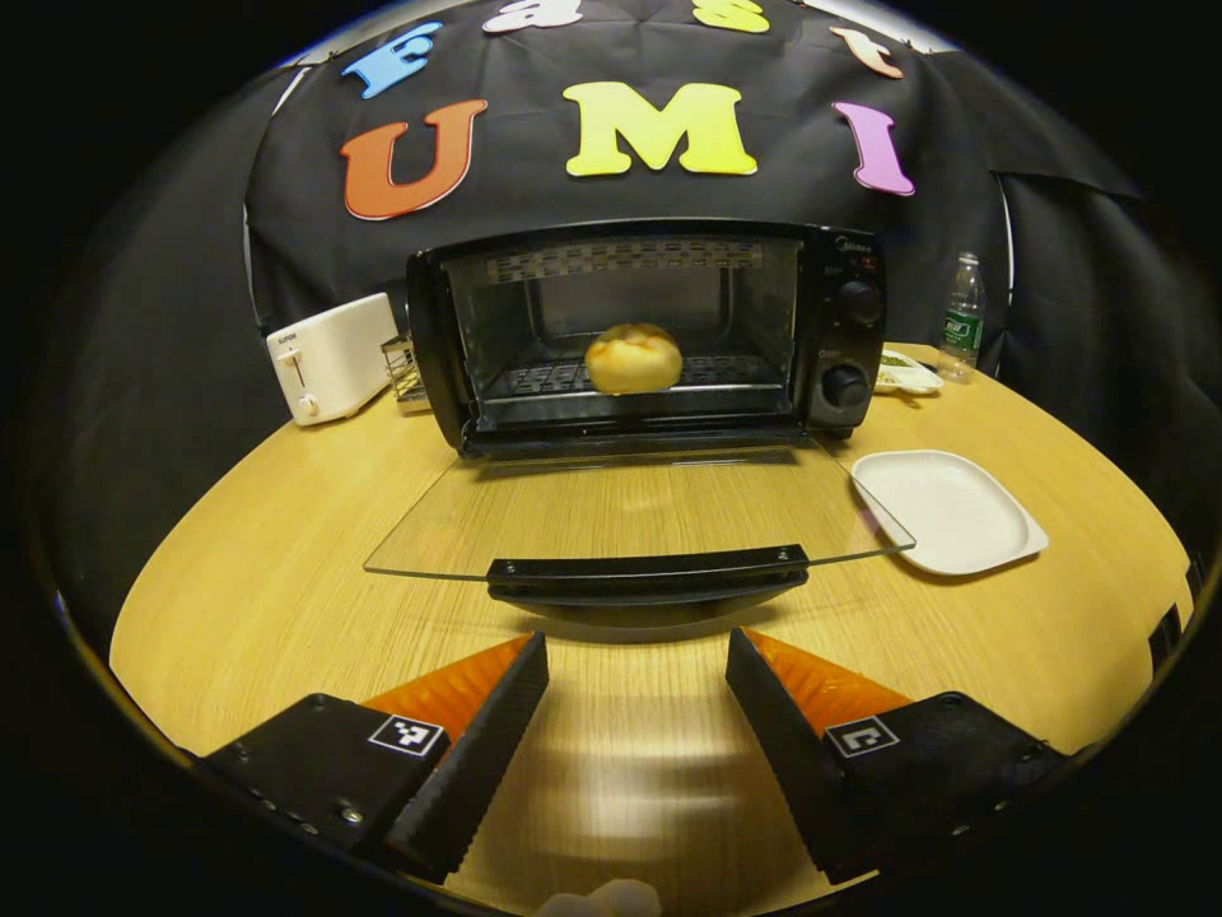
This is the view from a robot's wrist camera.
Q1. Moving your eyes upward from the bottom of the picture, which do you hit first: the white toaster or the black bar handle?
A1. the black bar handle

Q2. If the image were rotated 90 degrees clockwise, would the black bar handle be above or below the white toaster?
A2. below

